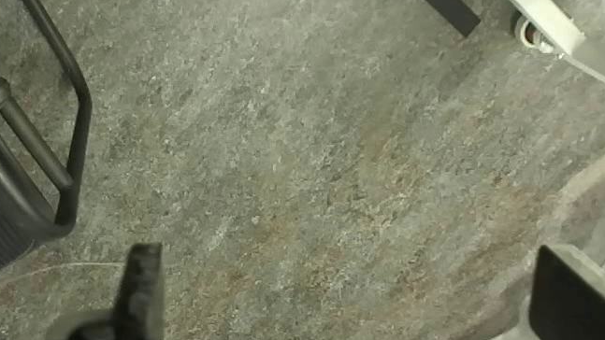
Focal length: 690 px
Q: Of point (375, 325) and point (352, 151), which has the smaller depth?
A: Point (352, 151)
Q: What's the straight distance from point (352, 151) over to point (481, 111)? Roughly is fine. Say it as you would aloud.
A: One foot
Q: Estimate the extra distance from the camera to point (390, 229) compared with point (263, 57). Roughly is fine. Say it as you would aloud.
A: One foot
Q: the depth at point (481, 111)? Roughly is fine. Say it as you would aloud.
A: Six feet
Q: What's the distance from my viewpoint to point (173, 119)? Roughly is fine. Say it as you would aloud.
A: Five feet
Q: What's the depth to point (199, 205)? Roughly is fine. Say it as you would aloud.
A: Five feet
